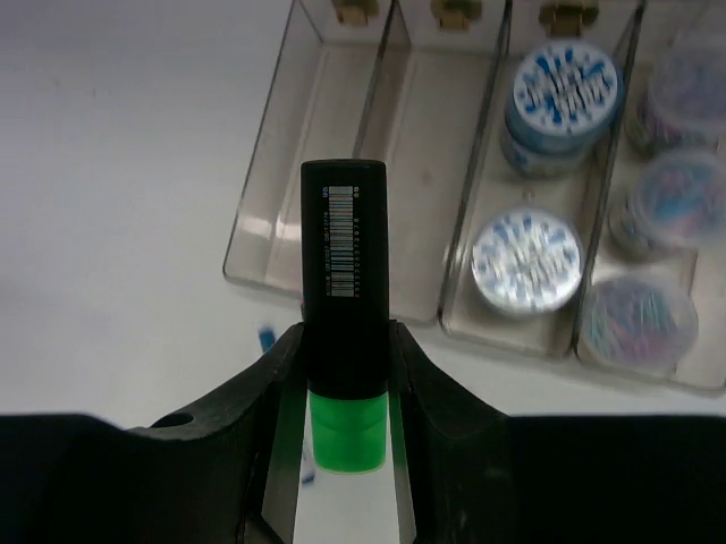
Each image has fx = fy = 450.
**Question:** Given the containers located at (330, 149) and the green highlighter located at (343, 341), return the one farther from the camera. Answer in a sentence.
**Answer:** The containers are more distant.

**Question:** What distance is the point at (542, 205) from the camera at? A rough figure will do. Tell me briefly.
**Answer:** 325 mm from the camera.

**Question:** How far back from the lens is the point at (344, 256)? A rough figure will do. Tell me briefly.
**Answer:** Roughly 125 mm from the viewpoint.

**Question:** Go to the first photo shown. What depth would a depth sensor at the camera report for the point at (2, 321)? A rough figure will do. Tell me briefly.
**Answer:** Roughly 432 mm from the viewpoint.

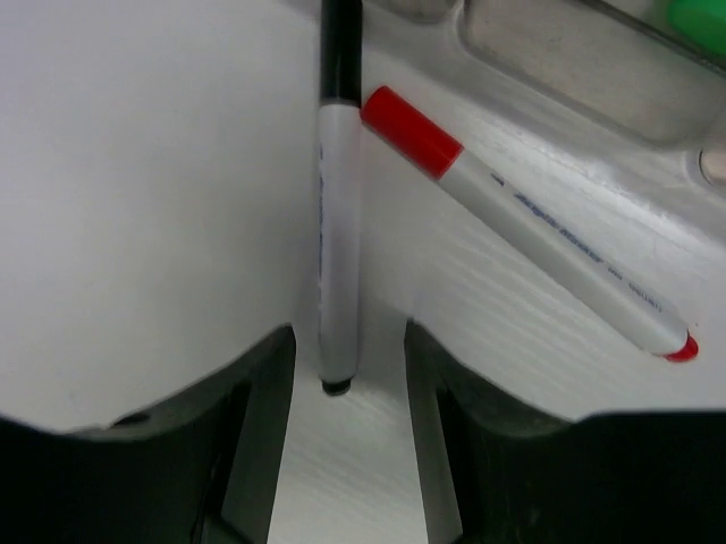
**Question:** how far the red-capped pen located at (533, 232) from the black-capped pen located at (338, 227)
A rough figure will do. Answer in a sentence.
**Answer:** It comes to 60 mm.

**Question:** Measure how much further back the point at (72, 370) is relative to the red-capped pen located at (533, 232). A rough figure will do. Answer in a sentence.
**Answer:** My estimate is 37 mm.

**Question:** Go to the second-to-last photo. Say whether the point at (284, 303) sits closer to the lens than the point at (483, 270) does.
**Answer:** No.

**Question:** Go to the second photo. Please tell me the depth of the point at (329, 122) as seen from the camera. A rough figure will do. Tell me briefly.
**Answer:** Maybe 135 mm.

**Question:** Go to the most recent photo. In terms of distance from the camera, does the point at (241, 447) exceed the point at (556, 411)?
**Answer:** No.

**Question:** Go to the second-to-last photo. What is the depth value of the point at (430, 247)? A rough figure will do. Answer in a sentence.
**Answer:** The camera is 342 mm from the point at (430, 247).

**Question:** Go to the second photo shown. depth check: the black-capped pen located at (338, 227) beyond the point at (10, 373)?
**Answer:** No.

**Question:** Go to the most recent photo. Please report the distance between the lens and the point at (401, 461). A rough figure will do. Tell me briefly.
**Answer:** Somewhere near 163 mm.

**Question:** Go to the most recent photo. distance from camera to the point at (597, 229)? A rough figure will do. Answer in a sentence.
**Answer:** I'd say 136 mm.

